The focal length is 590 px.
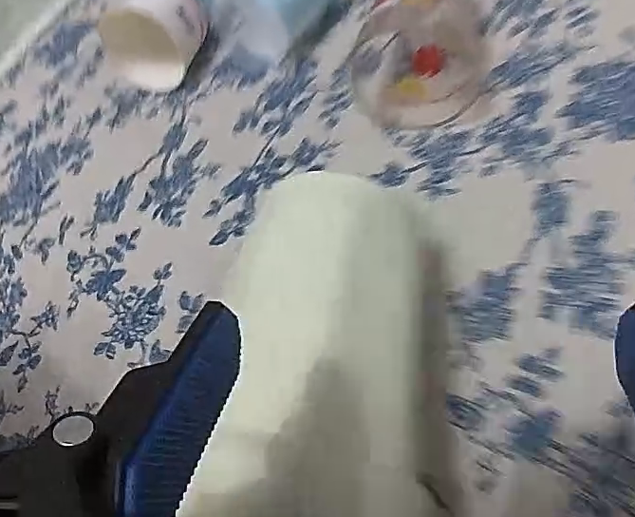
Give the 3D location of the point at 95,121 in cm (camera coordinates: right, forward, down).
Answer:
(-16.5, 39.7, -9.2)

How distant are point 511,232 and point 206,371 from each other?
7.27 inches

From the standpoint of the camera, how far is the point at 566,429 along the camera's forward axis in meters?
0.20

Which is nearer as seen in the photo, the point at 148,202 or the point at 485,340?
the point at 485,340

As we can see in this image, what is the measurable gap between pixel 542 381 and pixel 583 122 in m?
0.14

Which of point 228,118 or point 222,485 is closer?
point 222,485

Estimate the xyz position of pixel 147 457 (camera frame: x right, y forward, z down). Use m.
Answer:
(-0.026, 0.083, 0.030)

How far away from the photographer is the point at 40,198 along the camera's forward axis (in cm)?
37.5

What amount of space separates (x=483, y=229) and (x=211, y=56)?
24.2 centimetres

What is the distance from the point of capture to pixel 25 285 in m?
0.34

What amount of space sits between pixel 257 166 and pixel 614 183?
188 mm

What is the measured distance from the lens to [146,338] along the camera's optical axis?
0.29 m

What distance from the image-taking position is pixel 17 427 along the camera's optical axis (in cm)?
28.4

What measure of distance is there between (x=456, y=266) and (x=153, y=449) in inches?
7.57

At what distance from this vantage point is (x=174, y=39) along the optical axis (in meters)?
0.35

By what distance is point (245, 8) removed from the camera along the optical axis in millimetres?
342

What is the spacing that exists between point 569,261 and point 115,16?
31.7 cm

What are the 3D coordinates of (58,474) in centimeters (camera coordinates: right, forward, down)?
(-3.8, 7.5, 3.2)

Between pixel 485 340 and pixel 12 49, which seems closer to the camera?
pixel 485 340

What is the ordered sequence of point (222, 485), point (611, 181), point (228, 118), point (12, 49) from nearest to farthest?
point (222, 485) → point (611, 181) → point (228, 118) → point (12, 49)

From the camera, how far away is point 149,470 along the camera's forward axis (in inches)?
3.25

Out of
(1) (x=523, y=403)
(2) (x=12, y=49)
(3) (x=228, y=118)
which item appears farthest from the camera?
(2) (x=12, y=49)

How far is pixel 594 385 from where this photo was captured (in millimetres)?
208
